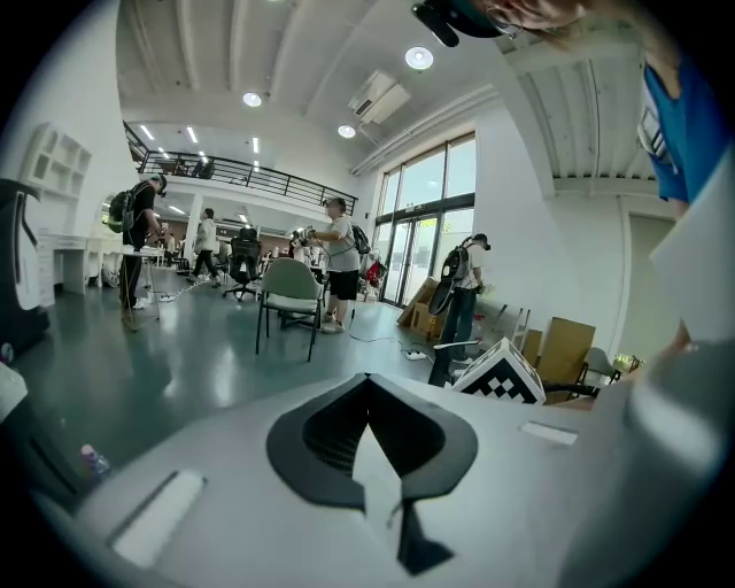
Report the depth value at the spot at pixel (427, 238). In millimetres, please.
3821 mm

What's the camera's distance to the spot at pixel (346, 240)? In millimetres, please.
1926 mm

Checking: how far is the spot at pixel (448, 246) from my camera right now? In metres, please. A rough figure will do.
3.33 m

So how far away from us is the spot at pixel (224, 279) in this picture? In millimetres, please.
3672 mm

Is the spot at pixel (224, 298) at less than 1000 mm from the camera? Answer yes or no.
no

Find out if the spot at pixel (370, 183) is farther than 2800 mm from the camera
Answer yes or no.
yes

